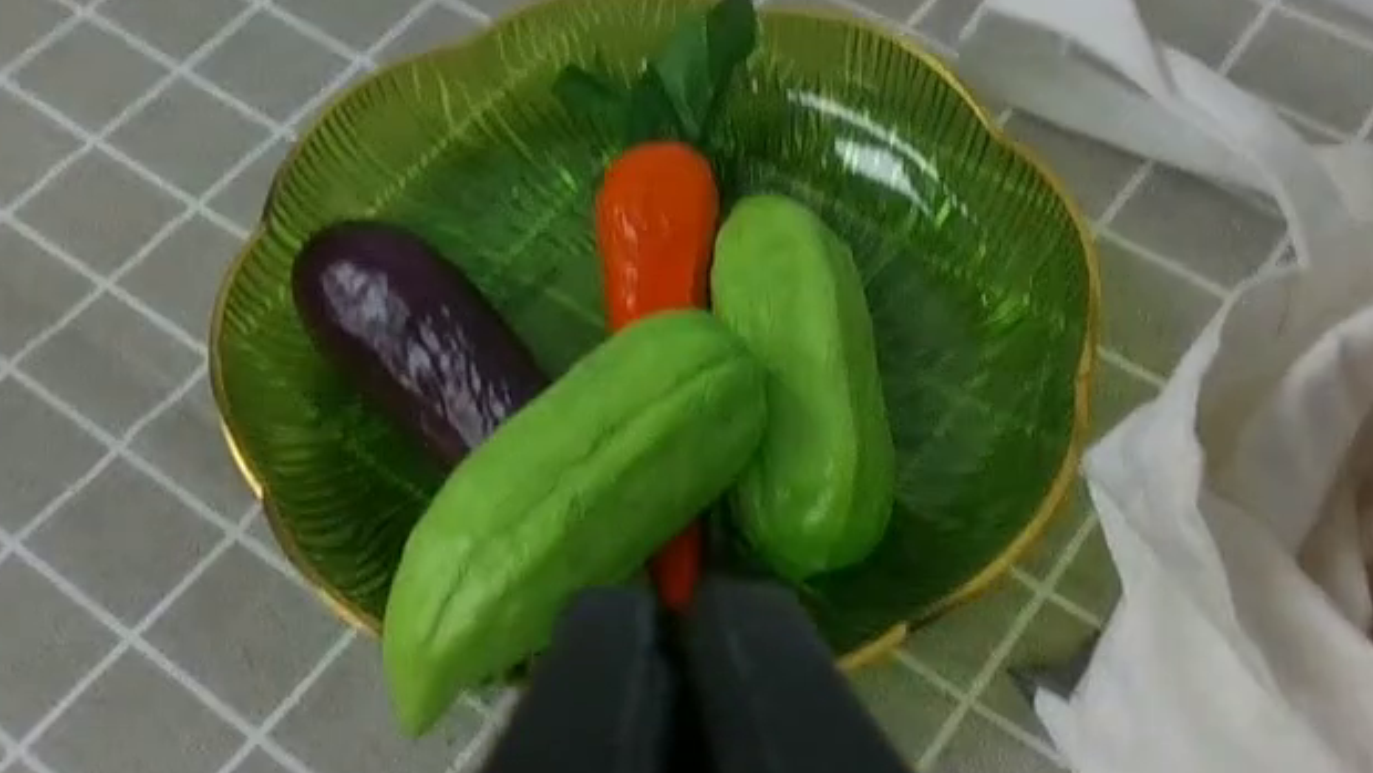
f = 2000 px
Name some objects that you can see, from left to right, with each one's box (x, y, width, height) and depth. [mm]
- green plush vegetable: [383, 310, 385, 425], 485 mm
- green plush vegetable: [711, 195, 184, 385], 522 mm

